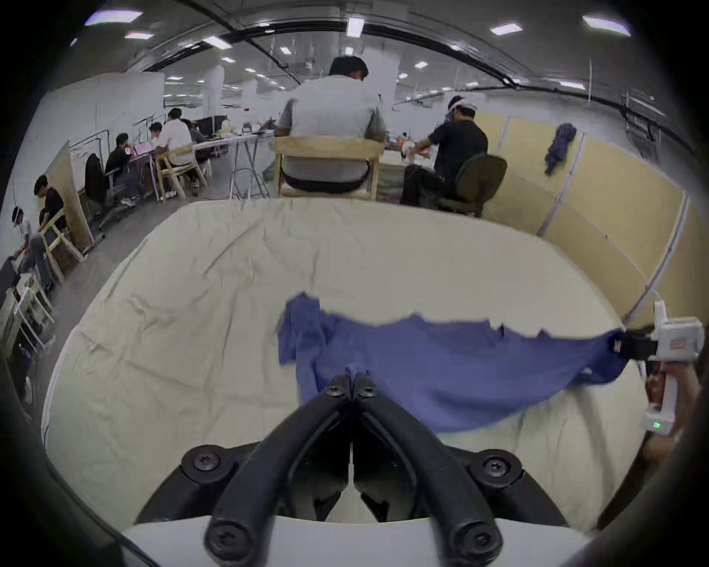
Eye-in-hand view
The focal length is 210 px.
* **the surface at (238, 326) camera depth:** 30.5 cm
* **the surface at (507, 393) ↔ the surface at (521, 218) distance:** 196.1 cm
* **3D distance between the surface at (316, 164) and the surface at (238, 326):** 76.2 cm
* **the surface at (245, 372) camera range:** 25.3 cm
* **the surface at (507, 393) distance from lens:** 21.7 cm
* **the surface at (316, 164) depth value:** 79.6 cm
